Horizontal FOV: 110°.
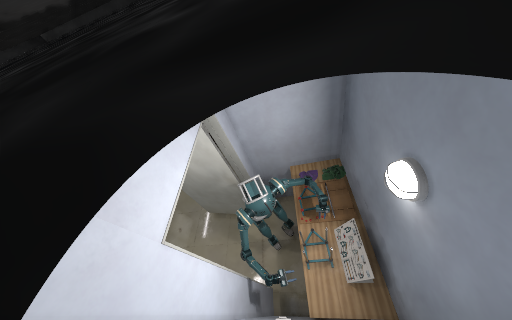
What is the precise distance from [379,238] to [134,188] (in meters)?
1.625

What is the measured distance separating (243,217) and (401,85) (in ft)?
4.381

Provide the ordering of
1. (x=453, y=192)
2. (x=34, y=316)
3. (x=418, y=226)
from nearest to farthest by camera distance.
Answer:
(x=34, y=316)
(x=453, y=192)
(x=418, y=226)

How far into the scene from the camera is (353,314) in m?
1.336

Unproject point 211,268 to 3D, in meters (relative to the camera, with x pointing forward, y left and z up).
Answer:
(1.046, 0.257, -0.627)

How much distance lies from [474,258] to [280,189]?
1171 millimetres

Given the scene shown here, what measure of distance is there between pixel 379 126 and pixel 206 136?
1.272 m

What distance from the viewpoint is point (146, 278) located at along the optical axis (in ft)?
2.117

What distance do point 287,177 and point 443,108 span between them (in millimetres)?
2021

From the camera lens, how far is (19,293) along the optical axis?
0.47 inches

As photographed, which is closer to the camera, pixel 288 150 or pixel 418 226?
pixel 418 226

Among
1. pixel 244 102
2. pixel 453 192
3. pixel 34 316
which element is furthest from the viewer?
pixel 244 102

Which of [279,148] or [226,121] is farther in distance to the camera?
[279,148]

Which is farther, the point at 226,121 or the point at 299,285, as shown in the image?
the point at 299,285

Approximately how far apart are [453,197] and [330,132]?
4.468 ft

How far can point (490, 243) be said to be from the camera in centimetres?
51.3

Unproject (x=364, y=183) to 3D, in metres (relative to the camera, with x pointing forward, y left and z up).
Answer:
(1.483, -0.889, -0.193)

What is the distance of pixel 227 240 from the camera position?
2814mm

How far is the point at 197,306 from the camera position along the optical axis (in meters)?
0.876

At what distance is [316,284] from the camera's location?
1.507m

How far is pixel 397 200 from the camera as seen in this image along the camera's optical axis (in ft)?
3.262

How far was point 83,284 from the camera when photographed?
47.2 centimetres

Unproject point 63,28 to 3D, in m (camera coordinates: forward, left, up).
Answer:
(2.830, 3.010, 2.056)
